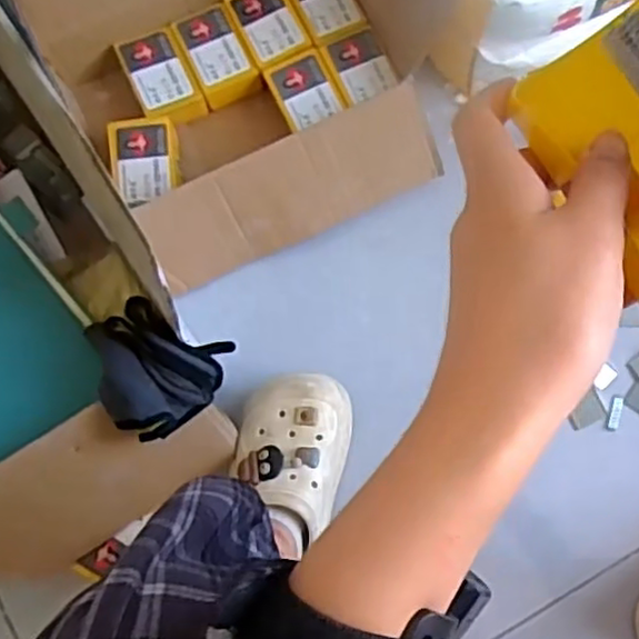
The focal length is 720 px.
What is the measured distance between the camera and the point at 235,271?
0.784m

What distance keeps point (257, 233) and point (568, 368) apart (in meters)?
0.596

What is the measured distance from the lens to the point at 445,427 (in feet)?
0.627

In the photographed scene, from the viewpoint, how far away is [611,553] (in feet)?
2.163

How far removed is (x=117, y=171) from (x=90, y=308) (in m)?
0.176

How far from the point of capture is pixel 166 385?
1.996 feet

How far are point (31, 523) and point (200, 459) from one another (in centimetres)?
15.5

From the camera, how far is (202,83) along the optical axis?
0.806m

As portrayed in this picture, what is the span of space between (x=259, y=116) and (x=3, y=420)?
16.29 inches

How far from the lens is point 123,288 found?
0.697m

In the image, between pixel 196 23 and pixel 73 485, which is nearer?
pixel 73 485

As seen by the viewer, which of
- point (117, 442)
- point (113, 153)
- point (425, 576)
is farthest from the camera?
point (113, 153)

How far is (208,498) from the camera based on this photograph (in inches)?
16.56

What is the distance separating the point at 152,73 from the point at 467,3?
1.121 ft

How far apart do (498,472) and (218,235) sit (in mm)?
605

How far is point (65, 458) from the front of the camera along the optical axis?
0.635 metres

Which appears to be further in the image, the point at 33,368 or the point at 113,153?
the point at 113,153

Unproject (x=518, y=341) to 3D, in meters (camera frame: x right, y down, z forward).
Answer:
(0.054, 0.006, 0.189)

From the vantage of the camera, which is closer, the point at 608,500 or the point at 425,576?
the point at 425,576

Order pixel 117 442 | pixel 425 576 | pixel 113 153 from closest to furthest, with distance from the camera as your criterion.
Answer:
pixel 425 576
pixel 117 442
pixel 113 153

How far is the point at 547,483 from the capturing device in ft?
2.232

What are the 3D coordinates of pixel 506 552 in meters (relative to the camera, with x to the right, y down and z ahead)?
(0.184, 0.230, 0.675)

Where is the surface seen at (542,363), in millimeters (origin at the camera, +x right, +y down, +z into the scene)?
(60, 12, 185)
